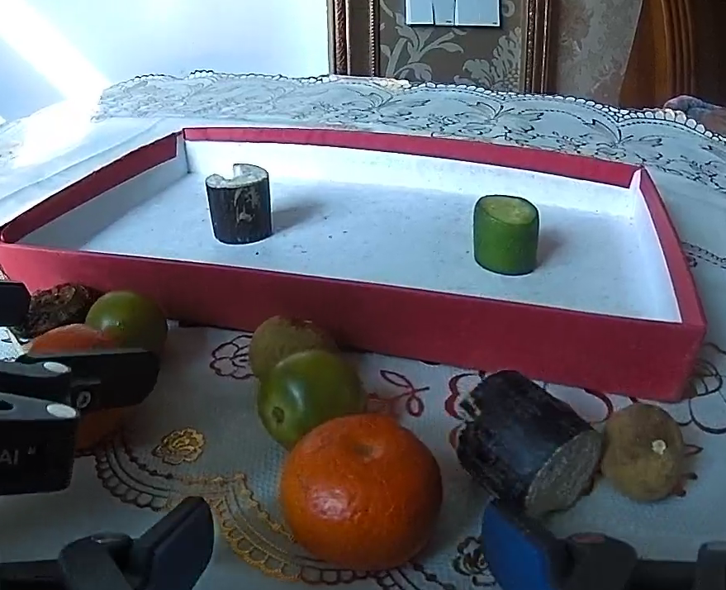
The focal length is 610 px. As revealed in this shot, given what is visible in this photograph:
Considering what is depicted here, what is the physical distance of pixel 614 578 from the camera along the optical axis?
0.07 meters

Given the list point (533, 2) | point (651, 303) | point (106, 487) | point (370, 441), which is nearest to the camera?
point (370, 441)

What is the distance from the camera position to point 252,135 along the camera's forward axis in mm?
406

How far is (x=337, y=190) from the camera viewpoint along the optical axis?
15.20 inches

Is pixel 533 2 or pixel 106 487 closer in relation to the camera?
pixel 106 487

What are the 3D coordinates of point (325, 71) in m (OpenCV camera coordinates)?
(-0.058, -0.365, 0.958)

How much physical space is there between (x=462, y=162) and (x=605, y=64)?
3.207 ft

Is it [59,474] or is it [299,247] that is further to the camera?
[299,247]

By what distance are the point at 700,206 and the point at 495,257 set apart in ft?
0.64

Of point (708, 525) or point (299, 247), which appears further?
point (299, 247)

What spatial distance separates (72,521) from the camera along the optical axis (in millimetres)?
165

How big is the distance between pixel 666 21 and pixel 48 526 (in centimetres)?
125.4

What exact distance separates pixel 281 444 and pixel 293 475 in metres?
0.04

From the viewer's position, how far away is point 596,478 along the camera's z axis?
0.18m

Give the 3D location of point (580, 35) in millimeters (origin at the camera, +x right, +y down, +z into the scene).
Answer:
(431, -524, 1101)

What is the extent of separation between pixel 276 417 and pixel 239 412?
31 millimetres

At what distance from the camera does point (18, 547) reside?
154 millimetres

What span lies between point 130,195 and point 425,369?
9.48 inches

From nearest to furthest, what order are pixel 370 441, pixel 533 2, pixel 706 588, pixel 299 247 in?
pixel 706 588, pixel 370 441, pixel 299 247, pixel 533 2

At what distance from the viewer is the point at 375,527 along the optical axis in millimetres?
140

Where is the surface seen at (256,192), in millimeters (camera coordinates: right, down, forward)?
(-55, -54, 315)

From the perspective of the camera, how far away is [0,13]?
784mm

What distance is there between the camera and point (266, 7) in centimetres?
89.8
